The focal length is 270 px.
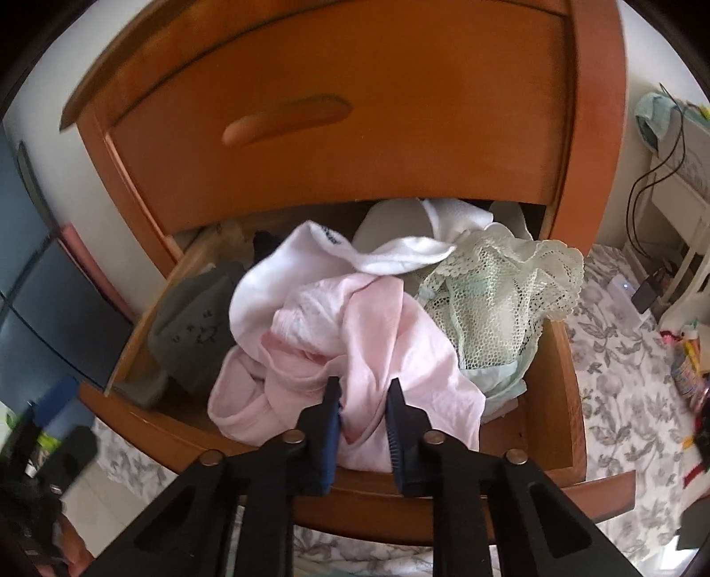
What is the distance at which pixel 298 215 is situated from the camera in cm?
33.4

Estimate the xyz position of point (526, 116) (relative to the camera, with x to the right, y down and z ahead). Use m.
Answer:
(0.104, -0.122, 0.111)

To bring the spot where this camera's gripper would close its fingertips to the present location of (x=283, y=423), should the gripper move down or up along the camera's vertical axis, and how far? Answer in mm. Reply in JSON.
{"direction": "down", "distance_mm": 22}

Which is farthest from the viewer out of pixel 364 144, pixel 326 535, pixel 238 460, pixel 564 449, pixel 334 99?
pixel 326 535

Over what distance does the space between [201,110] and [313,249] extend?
0.478 feet

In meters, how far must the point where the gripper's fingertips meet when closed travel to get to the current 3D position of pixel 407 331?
0.036

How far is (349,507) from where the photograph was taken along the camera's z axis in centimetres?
7.8

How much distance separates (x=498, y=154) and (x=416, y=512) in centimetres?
19.8

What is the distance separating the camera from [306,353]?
13.7 cm

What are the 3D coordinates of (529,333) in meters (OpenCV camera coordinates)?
(0.102, 0.012, 0.140)

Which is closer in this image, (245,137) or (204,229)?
(245,137)

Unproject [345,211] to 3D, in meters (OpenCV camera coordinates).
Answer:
(-0.016, -0.122, 0.312)

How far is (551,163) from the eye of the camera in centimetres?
13.0

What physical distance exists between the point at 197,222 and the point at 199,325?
12.4 cm

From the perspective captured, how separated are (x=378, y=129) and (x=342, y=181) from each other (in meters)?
0.049

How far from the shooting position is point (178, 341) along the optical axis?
165 mm

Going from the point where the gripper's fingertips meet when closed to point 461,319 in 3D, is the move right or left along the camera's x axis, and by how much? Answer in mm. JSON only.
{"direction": "right", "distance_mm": 56}

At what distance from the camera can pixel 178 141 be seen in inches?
6.14

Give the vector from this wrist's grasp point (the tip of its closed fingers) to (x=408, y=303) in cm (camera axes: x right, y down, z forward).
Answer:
(2.6, -4.2, 1.7)

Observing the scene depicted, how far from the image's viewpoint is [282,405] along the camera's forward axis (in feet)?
0.435

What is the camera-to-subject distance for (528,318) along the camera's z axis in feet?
0.453

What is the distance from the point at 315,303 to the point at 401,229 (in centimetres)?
11.9

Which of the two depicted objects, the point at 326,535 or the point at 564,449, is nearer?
the point at 564,449

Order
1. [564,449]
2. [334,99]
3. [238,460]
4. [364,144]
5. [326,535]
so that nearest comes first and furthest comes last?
[238,460] < [564,449] < [334,99] < [364,144] < [326,535]

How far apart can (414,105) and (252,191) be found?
14.1 centimetres

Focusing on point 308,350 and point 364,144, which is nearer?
point 308,350

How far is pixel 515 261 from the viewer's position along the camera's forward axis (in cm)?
14.0
